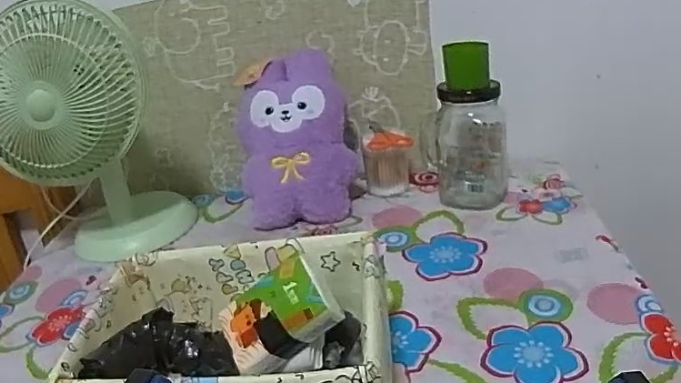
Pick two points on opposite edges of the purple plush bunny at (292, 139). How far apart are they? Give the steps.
Physical span ≈ 12.7 cm
Opposite edges: (241, 144), (346, 134)
Span in pixels = √((346 − 241)² + (144 − 134)²) = 105 px
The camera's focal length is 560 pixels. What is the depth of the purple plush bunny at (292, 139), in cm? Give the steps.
Distance = focal length × physical span ÷ span in pixels = 560 × 12.7 ÷ 105 = 67.7 cm
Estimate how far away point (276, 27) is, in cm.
69.1
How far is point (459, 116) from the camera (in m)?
0.61
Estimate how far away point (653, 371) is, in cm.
37.0
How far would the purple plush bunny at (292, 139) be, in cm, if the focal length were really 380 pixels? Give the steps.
Distance = focal length × physical span ÷ span in pixels = 380 × 12.7 ÷ 105 = 46.0 cm
